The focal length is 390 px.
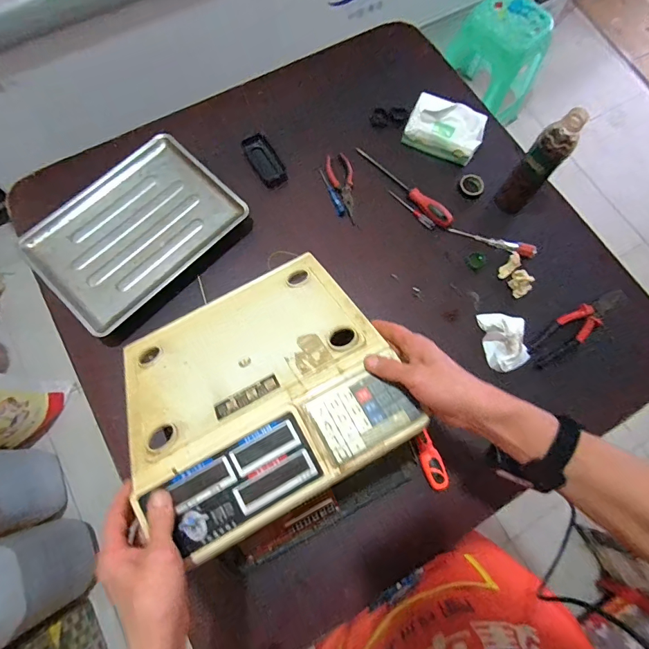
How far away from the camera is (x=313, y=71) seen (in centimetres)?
81.5

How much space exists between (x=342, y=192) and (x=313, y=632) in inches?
29.20

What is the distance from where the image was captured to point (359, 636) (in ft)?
1.693

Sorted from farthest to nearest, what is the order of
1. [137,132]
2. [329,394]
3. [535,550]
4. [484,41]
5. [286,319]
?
[484,41]
[535,550]
[137,132]
[286,319]
[329,394]

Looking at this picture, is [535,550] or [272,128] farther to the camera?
[535,550]

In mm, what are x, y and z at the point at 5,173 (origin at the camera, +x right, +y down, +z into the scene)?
(-903, -428, 1109)

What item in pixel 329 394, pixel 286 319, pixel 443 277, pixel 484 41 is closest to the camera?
pixel 329 394

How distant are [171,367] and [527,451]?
1.425ft

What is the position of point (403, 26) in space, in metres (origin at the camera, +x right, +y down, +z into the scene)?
(0.171, -0.647, 0.851)

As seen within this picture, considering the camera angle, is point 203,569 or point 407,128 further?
point 407,128

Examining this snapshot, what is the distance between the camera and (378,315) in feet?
2.379

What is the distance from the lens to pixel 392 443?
42.8cm

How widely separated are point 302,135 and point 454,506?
29.16 inches

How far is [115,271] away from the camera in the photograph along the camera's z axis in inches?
27.20

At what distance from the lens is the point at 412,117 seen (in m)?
0.768

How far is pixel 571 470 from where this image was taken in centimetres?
36.4

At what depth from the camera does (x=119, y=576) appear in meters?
0.344

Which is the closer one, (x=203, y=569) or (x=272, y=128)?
(x=203, y=569)

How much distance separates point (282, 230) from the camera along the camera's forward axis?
75.6 centimetres

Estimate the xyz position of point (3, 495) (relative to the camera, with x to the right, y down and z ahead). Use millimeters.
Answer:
(-862, 459, 1050)

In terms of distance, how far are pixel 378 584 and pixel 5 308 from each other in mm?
1654

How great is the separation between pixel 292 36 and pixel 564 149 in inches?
39.51

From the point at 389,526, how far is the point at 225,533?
12.27 inches
